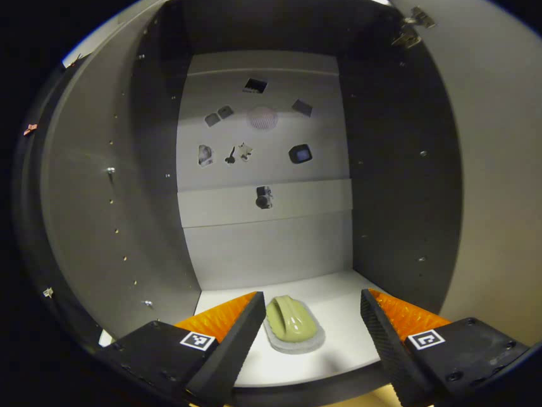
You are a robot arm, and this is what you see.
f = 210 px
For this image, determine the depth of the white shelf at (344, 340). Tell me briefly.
I'd estimate 202 millimeters.

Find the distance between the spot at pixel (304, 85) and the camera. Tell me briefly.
The spot at pixel (304, 85) sits about 376 millimeters away.

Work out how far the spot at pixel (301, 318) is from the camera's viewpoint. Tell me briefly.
About 229 millimeters.

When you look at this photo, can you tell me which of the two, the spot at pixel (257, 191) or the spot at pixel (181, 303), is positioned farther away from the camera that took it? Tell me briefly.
The spot at pixel (257, 191) is the more distant one.

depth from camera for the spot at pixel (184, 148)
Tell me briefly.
I'd estimate 369 millimeters.

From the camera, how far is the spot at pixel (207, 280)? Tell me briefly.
The depth is 395 millimeters.

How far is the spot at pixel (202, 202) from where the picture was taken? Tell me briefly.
379 millimeters from the camera.

